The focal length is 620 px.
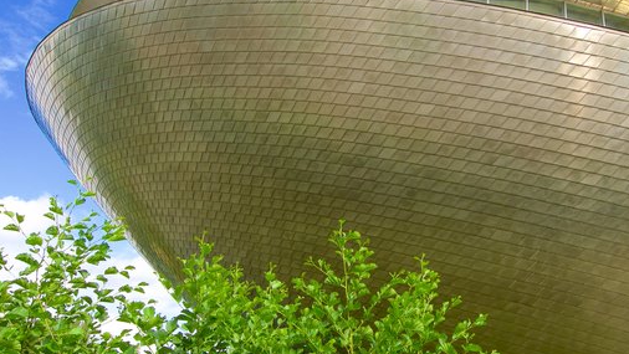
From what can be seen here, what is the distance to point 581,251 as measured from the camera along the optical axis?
10380mm

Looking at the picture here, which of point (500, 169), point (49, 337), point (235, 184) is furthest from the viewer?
point (235, 184)

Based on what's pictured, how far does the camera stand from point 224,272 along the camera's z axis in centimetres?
611

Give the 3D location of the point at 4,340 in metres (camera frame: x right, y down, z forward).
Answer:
(-2.28, 1.19, 5.01)

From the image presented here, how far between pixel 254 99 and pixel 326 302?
6283 mm

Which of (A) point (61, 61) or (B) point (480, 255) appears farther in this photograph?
(A) point (61, 61)

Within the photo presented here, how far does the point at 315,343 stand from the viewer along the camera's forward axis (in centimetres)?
510

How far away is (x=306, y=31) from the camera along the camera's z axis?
36.6ft

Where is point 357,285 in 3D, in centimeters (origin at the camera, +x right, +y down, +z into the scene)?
(41, 97, 578)

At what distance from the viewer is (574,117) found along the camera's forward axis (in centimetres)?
1010

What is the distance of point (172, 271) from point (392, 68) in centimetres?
858

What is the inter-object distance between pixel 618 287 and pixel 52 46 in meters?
12.6

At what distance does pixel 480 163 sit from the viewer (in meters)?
10.4

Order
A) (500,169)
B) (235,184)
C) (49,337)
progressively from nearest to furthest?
(49,337) → (500,169) → (235,184)

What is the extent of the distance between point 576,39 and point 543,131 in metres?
1.75

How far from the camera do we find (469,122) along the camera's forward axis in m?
10.4

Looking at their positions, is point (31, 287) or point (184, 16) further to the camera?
point (184, 16)

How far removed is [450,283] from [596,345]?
9.16ft

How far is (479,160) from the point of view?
1041 cm

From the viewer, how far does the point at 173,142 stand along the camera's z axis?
12.7 meters

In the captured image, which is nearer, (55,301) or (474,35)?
(55,301)

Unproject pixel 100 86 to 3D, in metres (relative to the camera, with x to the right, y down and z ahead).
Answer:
(-4.47, -1.95, 13.41)

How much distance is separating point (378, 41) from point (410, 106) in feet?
4.29
